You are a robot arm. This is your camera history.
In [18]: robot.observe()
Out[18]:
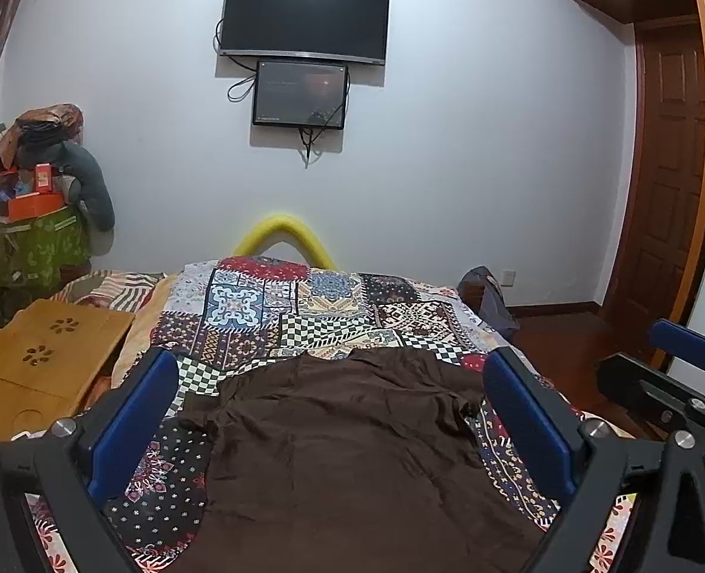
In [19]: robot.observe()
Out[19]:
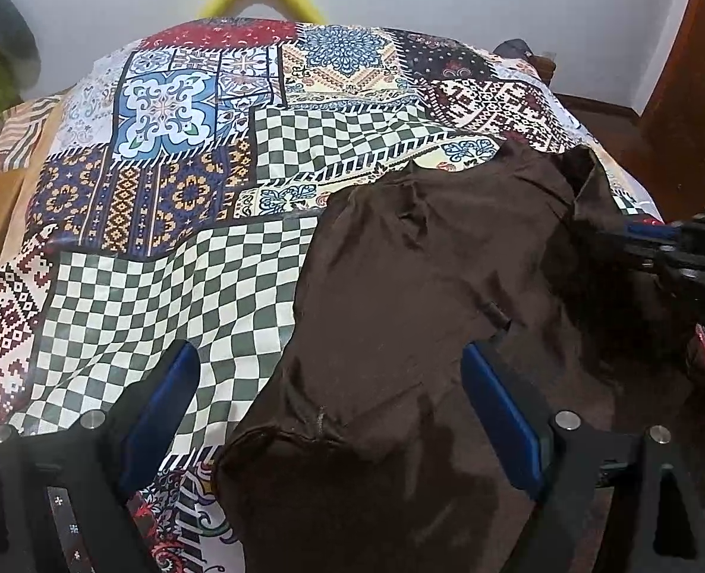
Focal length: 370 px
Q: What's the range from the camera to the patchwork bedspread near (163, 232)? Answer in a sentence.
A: In this image, the depth of the patchwork bedspread near (163, 232) is roughly 1.0 feet.
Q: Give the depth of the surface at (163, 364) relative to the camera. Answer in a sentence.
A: The z-distance from the camera to the surface at (163, 364) is 0.3 feet.
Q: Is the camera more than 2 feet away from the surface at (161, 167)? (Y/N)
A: N
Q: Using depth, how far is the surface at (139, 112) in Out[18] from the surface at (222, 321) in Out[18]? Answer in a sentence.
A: distance from the surface at (139, 112) in Out[18] to the surface at (222, 321) in Out[18] is roughly 4.0 feet
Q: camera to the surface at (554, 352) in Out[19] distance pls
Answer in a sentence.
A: The distance from the camera to the surface at (554, 352) in Out[19] comes out to 0.6 feet.
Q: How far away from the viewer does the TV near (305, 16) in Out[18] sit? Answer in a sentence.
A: The TV near (305, 16) in Out[18] lies at roughly 4.0 feet from the camera.
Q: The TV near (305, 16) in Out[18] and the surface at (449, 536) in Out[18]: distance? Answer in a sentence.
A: The segment joining the TV near (305, 16) in Out[18] and the surface at (449, 536) in Out[18] has a length of 5.5 feet.
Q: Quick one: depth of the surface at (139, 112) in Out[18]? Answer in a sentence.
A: The surface at (139, 112) in Out[18] has a depth from the camera of 4.3 feet.
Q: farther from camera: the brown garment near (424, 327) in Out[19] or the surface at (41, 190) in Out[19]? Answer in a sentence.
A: Of the brown garment near (424, 327) in Out[19] and the surface at (41, 190) in Out[19], the one with the larger depth is the surface at (41, 190) in Out[19].
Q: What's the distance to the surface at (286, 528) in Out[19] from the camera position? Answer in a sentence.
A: The distance between the lens and the surface at (286, 528) in Out[19] is 0.5 feet.
